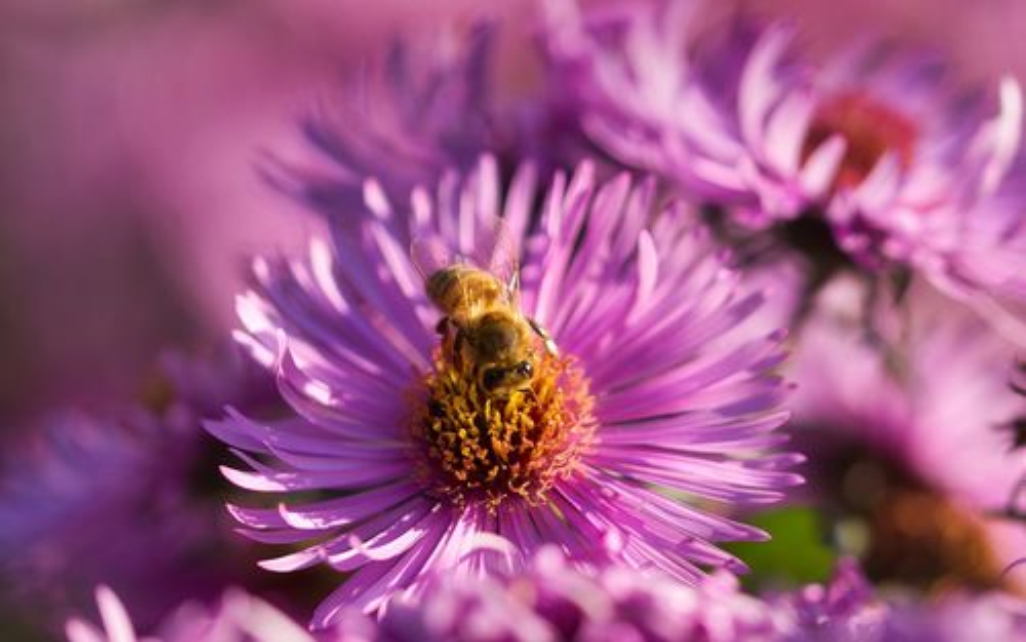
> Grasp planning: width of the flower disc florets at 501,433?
about 0.5 inches
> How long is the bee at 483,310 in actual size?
about 0.5 inches
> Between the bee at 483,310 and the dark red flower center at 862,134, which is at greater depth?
the dark red flower center
